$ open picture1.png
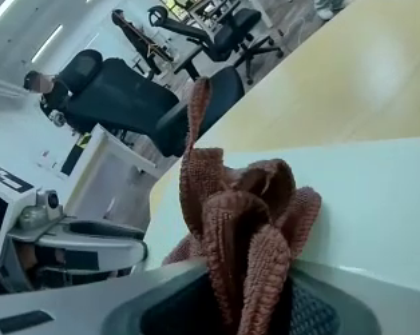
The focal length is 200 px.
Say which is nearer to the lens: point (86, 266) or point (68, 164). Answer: point (86, 266)
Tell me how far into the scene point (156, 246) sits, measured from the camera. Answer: 8.0 in
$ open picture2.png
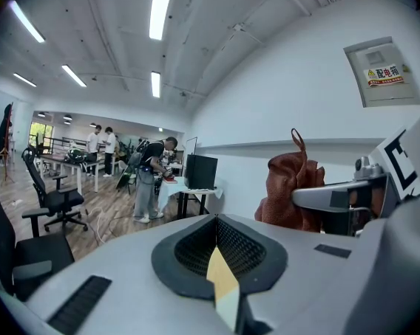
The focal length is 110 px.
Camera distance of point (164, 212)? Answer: 84.1 in
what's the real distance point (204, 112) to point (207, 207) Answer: 103.8 in
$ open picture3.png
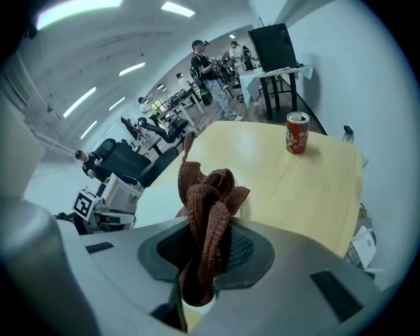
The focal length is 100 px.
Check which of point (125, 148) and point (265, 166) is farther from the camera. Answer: point (125, 148)
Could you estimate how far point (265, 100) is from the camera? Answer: 46.5 in
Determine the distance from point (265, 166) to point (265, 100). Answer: 60.1 in
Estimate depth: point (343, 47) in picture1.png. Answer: 8.9 in
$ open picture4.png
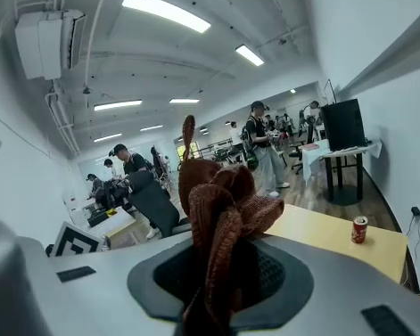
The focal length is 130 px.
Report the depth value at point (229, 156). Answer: 119.7 in
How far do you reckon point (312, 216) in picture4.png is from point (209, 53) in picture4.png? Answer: 156.5 in
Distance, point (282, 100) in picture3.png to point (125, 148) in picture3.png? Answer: 113.4 in
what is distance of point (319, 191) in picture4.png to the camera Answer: 67.5 in
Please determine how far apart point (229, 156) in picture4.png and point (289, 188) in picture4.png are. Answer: 57.9 in
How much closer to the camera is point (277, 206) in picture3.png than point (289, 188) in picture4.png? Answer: 80.8 in
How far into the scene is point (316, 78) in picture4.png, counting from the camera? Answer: 113.9 in
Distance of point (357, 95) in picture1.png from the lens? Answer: 7.1 in
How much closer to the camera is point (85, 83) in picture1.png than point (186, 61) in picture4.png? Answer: 77.3 in
